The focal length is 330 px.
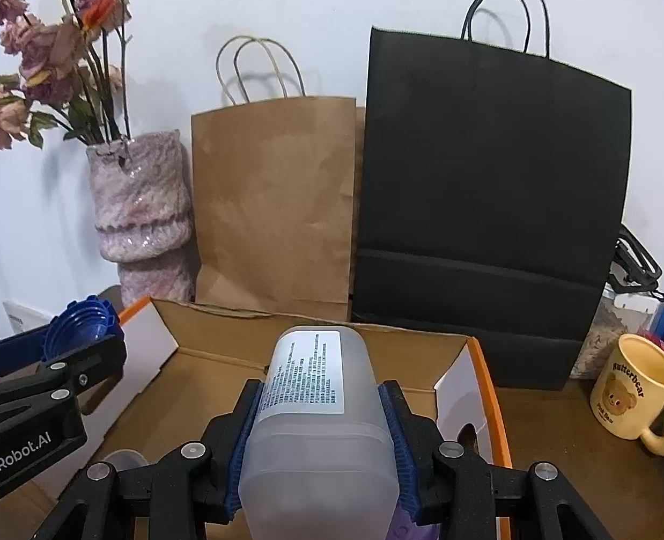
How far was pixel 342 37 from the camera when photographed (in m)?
0.307

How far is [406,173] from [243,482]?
0.248 metres

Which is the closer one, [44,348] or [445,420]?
[44,348]

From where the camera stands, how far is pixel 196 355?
0.326 metres

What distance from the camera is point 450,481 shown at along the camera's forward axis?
0.060 metres

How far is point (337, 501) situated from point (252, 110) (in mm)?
348

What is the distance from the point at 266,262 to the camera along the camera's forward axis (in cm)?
35.4

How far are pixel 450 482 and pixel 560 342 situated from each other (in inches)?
11.59

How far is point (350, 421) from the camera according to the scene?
0.076m

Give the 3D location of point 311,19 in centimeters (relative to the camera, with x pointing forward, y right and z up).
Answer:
(30.3, -2.0, 29.4)

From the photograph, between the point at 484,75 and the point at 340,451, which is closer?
the point at 340,451

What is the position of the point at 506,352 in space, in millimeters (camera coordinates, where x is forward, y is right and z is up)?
(288, 175, -78)

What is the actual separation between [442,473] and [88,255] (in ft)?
2.219

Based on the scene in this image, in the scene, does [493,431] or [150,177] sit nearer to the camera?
[493,431]

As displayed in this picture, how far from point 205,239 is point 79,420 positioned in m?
0.334

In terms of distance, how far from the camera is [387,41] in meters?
0.222

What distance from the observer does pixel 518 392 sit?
290 mm

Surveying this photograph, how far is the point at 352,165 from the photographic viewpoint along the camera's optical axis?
314 millimetres

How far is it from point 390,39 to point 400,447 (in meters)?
0.281

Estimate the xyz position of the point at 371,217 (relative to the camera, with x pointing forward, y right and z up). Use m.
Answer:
(0.277, 0.033, 0.045)

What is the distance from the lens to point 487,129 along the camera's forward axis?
23.0 centimetres

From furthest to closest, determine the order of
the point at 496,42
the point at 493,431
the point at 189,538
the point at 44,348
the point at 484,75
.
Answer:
the point at 496,42, the point at 484,75, the point at 493,431, the point at 44,348, the point at 189,538

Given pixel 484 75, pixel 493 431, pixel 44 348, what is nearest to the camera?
pixel 44 348
